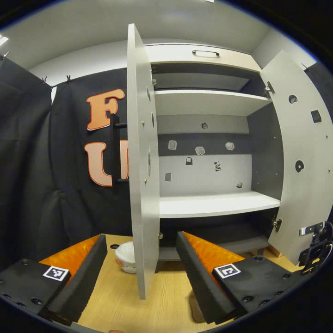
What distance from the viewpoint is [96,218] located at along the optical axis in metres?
0.875

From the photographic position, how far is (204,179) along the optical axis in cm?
77.7

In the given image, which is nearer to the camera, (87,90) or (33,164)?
(33,164)

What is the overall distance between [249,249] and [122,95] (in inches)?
47.26

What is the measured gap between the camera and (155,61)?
18.53 inches

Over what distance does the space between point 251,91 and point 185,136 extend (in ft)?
1.596

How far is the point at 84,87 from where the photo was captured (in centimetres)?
86.4

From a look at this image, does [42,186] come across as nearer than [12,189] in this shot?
No

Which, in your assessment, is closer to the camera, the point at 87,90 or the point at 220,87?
the point at 220,87

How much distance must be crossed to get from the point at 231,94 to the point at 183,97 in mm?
192

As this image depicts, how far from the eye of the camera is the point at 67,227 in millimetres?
775

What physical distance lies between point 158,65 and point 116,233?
1.149 meters

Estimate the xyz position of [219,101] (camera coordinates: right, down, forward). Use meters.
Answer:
(0.234, -0.302, 0.542)

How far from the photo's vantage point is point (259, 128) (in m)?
0.633

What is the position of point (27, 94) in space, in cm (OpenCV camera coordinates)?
(-91.6, -59.5, 54.5)

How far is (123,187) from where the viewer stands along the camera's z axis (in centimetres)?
88.0

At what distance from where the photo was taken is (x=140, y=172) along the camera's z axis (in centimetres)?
18.5
